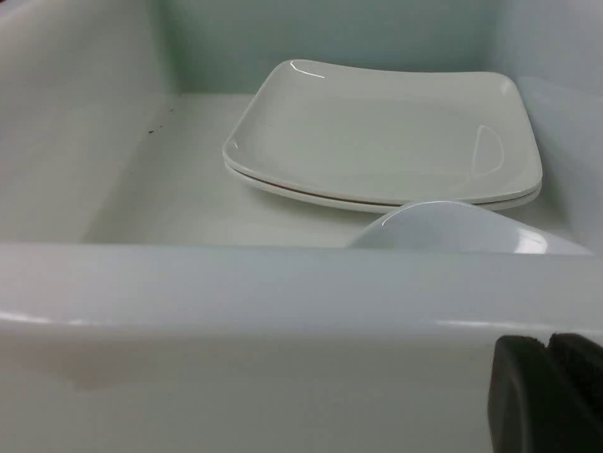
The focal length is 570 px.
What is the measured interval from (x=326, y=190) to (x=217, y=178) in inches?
4.56

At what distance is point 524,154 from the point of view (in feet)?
1.398

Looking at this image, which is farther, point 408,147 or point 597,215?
point 408,147

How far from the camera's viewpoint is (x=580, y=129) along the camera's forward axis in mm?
402

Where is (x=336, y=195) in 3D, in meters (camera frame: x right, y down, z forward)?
(0.024, -0.021, 0.387)

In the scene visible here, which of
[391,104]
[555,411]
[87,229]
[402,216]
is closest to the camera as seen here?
[555,411]

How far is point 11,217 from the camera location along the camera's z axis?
0.339 meters

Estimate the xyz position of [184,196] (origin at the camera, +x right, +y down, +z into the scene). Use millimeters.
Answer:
(-90, -23, 443)

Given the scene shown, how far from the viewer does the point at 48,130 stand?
14.75 inches

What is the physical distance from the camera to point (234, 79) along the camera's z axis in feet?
1.952

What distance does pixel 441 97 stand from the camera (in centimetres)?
52.2

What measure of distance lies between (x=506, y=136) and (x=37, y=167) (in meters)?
0.345

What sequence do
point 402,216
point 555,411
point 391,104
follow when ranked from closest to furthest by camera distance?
point 555,411 → point 402,216 → point 391,104

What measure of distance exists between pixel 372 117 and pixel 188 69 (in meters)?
0.213

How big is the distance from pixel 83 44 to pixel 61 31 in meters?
0.030

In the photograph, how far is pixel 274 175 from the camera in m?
0.403

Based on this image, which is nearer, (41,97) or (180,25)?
(41,97)

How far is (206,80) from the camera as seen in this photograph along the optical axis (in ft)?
1.960

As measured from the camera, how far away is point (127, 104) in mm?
492

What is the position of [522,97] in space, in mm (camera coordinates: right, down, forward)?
(201, -117, 511)

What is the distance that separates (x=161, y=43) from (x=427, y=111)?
269 mm

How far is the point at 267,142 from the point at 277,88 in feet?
0.327
